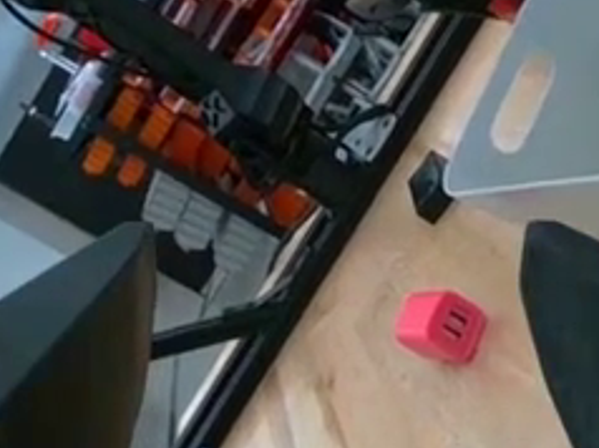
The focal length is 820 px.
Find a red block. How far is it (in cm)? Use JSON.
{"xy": [441, 323], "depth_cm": 45.5}
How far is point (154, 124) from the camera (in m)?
2.96
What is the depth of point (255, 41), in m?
2.58
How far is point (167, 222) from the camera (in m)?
3.08
